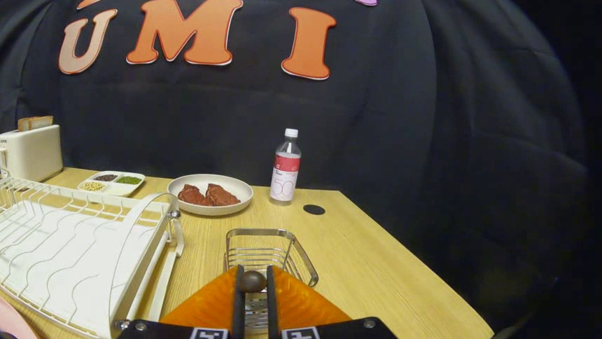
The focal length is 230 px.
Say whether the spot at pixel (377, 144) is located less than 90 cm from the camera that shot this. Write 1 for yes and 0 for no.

1

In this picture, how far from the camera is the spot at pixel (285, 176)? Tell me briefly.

Around 48.7 cm.

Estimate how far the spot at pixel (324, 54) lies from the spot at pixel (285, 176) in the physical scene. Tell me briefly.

Estimated: 44.0 cm.

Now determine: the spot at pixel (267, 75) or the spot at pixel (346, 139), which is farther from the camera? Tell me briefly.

I'd go with the spot at pixel (346, 139).

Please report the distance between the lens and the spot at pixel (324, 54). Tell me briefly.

That's 60.6 cm.

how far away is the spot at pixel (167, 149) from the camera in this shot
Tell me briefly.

About 57.3 cm.

